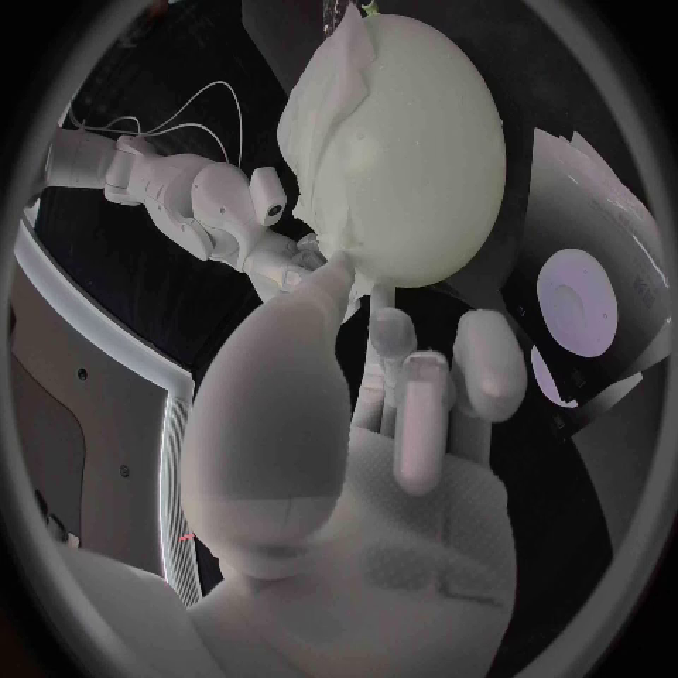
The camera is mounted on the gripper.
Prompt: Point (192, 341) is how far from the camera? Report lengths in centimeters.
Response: 128.4

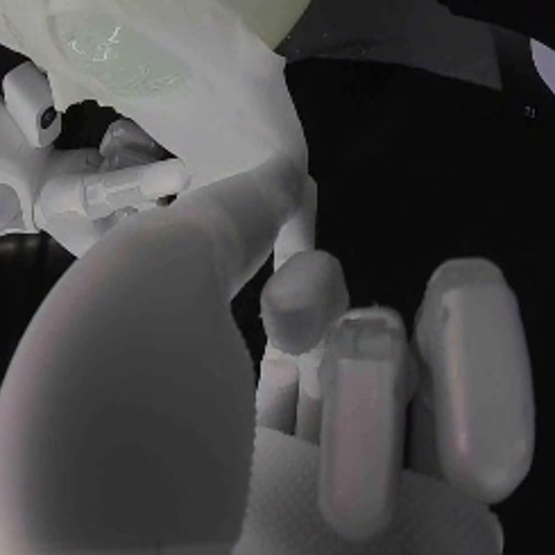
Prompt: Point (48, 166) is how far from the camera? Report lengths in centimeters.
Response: 23.8

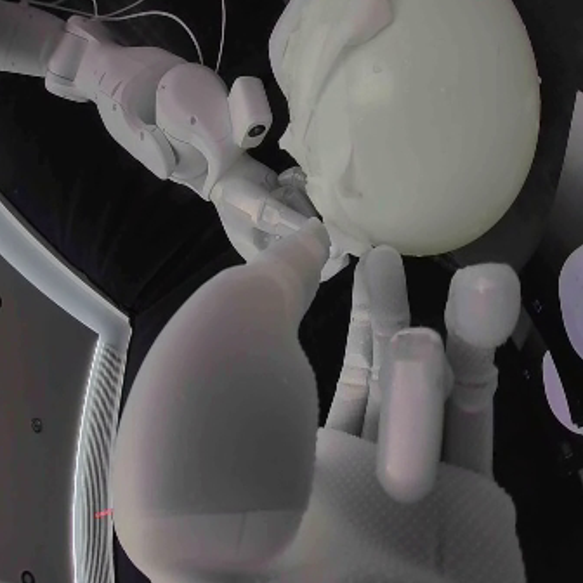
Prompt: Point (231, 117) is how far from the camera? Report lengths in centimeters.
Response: 24.5

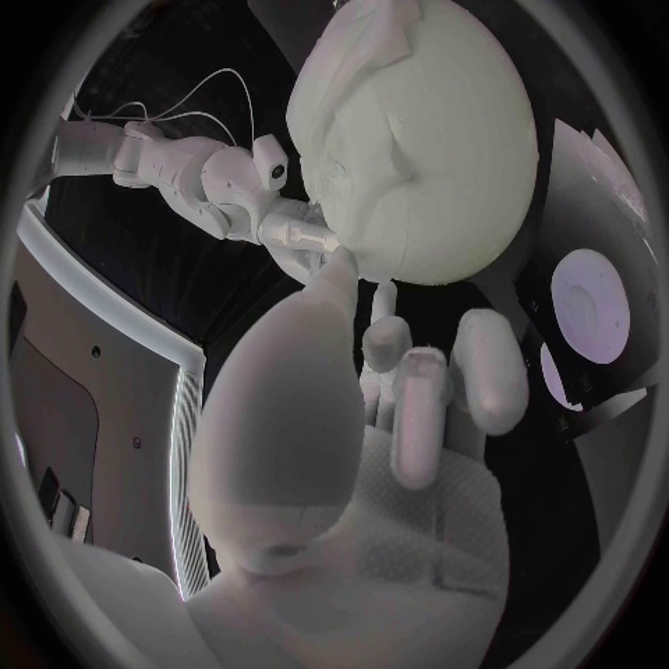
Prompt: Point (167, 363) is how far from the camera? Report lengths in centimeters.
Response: 116.5

